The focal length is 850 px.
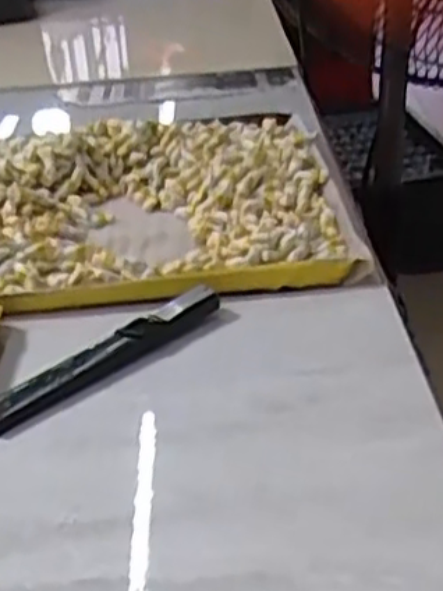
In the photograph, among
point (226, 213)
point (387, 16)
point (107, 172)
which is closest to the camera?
point (226, 213)

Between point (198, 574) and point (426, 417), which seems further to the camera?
point (426, 417)

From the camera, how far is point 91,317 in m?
0.402

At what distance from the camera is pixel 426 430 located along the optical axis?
0.309 metres

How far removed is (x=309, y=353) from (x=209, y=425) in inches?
2.58

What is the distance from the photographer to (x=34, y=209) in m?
0.479

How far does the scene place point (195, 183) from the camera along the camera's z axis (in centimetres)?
49.6

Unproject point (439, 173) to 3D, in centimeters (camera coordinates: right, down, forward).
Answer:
(46.3, -25.5, 186.1)

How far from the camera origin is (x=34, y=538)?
274 millimetres

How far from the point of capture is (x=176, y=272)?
0.404m

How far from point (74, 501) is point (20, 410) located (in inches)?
2.17

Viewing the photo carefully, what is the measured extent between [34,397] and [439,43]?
0.568 meters

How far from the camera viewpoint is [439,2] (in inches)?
28.54

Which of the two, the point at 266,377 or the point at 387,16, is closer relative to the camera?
the point at 266,377

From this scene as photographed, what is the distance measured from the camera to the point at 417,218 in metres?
1.888

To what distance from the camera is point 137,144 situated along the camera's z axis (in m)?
0.530

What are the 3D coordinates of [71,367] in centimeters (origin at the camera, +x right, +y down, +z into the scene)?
(-6.1, 3.0, 34.6)

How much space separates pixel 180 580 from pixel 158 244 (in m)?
0.236

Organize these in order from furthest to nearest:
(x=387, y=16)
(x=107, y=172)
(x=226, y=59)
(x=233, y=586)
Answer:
(x=226, y=59), (x=387, y=16), (x=107, y=172), (x=233, y=586)

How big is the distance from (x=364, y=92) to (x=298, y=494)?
194.8 cm

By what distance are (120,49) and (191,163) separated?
68.2 centimetres

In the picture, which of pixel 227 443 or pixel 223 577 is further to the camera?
pixel 227 443

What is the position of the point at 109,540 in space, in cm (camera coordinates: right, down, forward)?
(-3.7, 8.0, 27.1)
